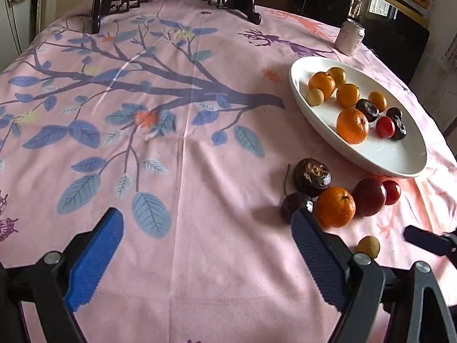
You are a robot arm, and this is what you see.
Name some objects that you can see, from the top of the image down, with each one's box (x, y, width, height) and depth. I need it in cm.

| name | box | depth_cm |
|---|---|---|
| drink can | [335, 19, 30, 37] | 47.1 |
| white oval plate | [289, 57, 138, 121] | 26.3 |
| orange tangerine | [308, 72, 28, 28] | 29.6 |
| black dried fruit | [356, 99, 24, 24] | 29.1 |
| orange tangerine | [336, 108, 33, 37] | 24.6 |
| red cherry tomato | [376, 116, 20, 22] | 27.3 |
| black dried fruit | [391, 117, 16, 24] | 27.6 |
| black dried fruit | [293, 158, 38, 40] | 20.4 |
| dark cherry | [352, 178, 35, 39] | 18.7 |
| red cherry tomato | [383, 180, 18, 26] | 20.2 |
| orange tangerine | [313, 187, 43, 41] | 17.9 |
| dark cherry | [280, 192, 33, 32] | 18.7 |

